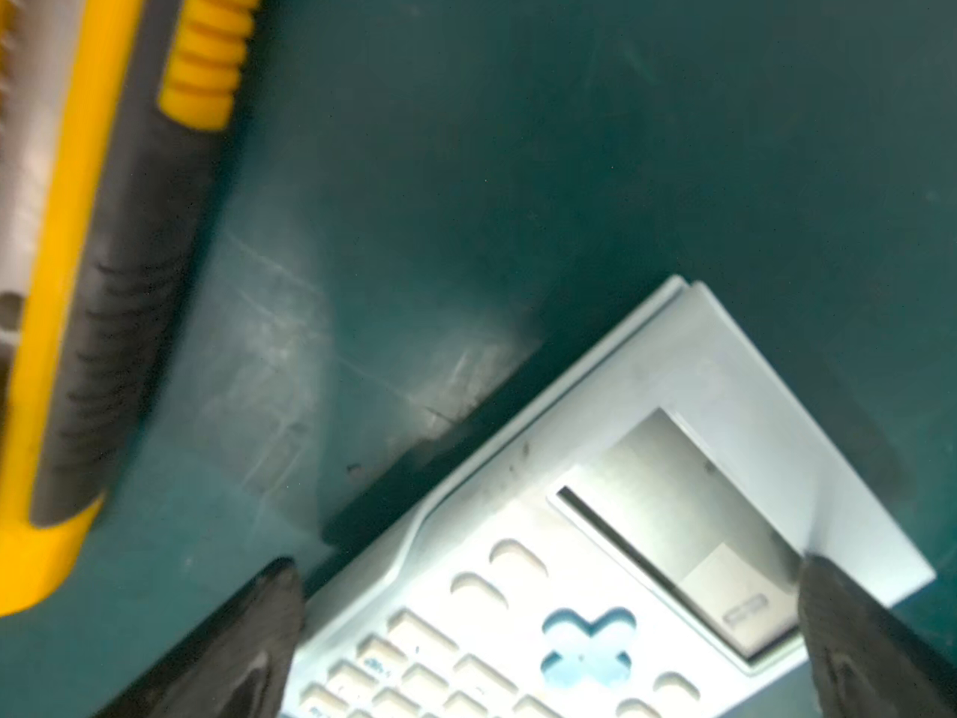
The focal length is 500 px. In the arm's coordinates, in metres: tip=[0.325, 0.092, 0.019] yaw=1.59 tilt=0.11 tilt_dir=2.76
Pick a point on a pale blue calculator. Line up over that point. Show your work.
Pale blue calculator: pixel (523, 659)
Where the gripper would land: (546, 595)
Offset right in the image ≈ -0.004 m
Offset up in the image ≈ -0.015 m
Image right, in the arm's axes = (cos(yaw), sin(yaw)) = (cos(1.59), sin(1.59)) = (-0.019, 1.000)
Image up, in the arm's axes = (-sin(yaw), cos(yaw)) = (-1.000, -0.019)
Move = offset right * image right + offset up * image up = -0.004 * (-0.019, 1.000) + (-0.015) * (-1.000, -0.019) = (0.015, -0.004) m
New position = tip + move = (0.325, 0.092) + (0.015, -0.004) = (0.340, 0.088) m
Distance to move = sqrt(0.015^2 + (-0.004)^2) = 0.016 m
Lined up before moving (within 0.02 m)? 0.016 < 0.02, so yes
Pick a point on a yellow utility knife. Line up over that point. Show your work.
Yellow utility knife: pixel (33, 221)
Where the gripper would land: (546, 595)
Offset right in the image ≈ -0.073 m
Offset up in the image ≈ 0.066 m
Image right, in the arm's axes = (cos(yaw), sin(yaw)) = (cos(1.59), sin(1.59)) = (-0.019, 1.000)
Image up, in the arm's axes = (-sin(yaw), cos(yaw)) = (-1.000, -0.019)
Move = offset right * image right + offset up * image up = -0.073 * (-0.019, 1.000) + 0.066 * (-1.000, -0.019) = (-0.065, -0.074) m
New position = tip + move = (0.325, 0.092) + (-0.065, -0.074) = (0.260, 0.018) m
Distance to move = sqrt((-0.065)^2 + (-0.074)^2) = 0.098 m
Lined up before moving (within 0.02 m)? 0.098 >= 0.02, so no
